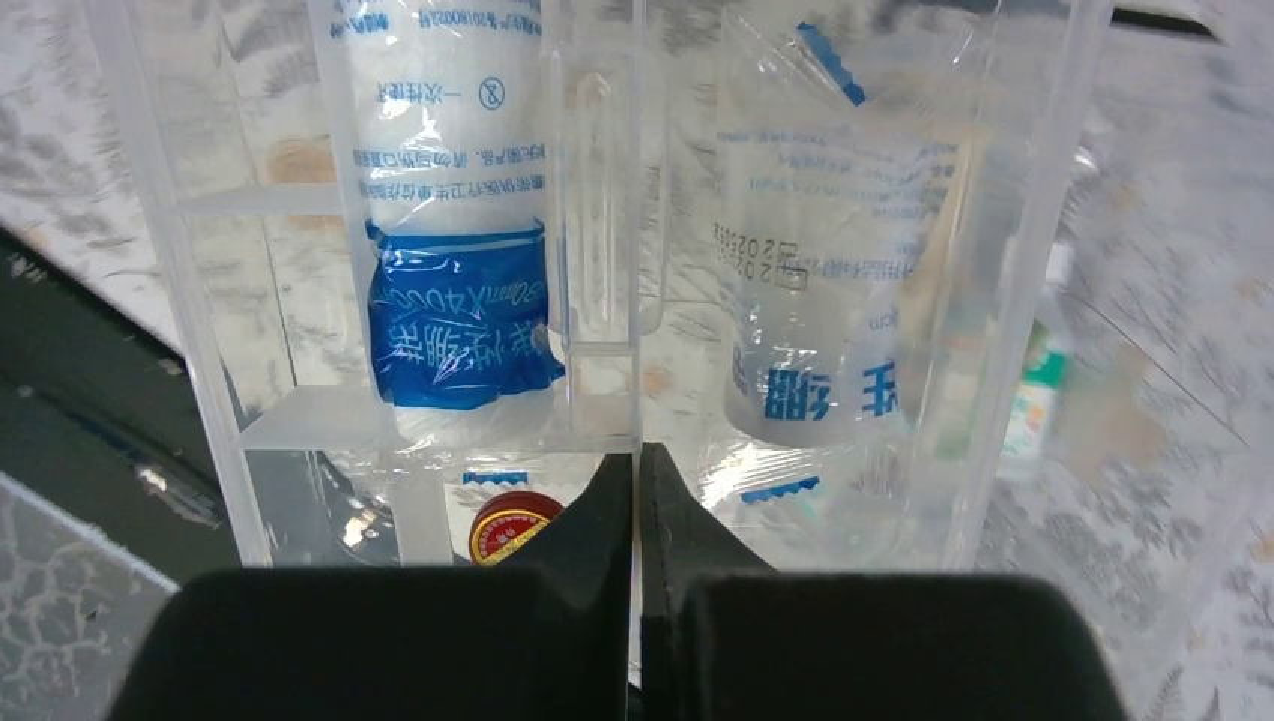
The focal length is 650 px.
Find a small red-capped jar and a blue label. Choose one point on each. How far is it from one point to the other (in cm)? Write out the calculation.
Small red-capped jar: at (519, 511), depth ~ 15.2 cm
Blue label: at (457, 304), depth ~ 10.8 cm
Difference in the image plane ~ 4.4 cm
Depth difference = 15.2 - 10.8 = 4.4 cm
Straight-line distance = sqrt(difference in the image plane**2 + depth difference**2) = sqrt(4.4**2 + 4.4**2) = 6.2 cm
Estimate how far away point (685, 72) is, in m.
0.270
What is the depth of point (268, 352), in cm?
32.3
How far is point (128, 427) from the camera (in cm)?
33.7
